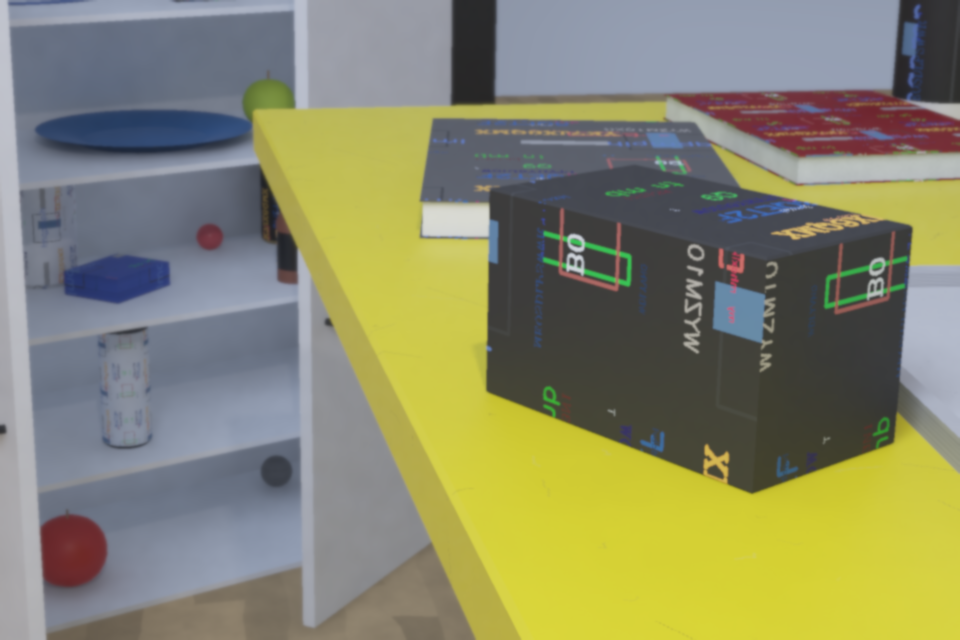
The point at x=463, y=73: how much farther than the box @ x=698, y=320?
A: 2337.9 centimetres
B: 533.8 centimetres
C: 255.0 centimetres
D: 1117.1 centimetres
C

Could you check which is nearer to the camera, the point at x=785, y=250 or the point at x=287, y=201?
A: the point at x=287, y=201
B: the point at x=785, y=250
B

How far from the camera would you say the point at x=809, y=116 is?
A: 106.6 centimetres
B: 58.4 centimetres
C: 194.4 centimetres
A

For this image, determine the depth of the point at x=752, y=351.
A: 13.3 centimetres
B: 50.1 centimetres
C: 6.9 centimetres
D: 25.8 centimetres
B

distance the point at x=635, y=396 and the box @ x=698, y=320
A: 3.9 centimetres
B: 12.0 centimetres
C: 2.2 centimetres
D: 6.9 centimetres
A

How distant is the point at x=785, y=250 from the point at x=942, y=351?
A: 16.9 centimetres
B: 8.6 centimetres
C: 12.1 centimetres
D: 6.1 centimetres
A

